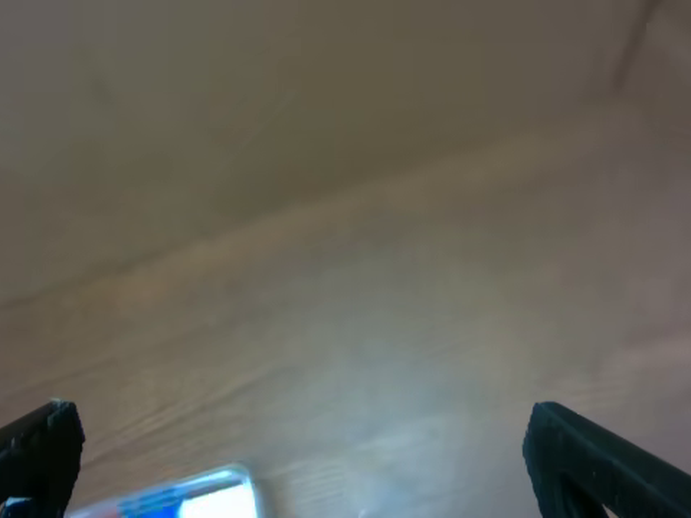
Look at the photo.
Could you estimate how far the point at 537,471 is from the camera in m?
0.095
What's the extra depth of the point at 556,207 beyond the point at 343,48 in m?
0.114
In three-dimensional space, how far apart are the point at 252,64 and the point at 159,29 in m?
0.109
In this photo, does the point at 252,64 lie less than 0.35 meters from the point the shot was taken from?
No.
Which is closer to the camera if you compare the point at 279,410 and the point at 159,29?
point at 159,29
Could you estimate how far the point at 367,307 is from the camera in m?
0.632
